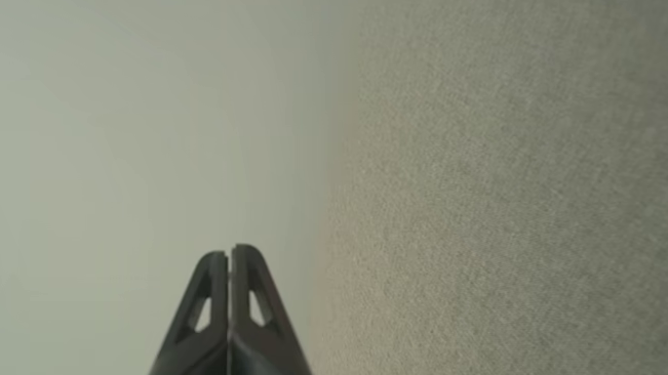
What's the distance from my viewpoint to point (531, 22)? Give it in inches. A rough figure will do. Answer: approx. 8 inches
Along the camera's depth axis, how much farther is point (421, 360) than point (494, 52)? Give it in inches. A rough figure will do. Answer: approx. 2 inches
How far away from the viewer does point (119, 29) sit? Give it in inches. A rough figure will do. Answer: approx. 27 inches
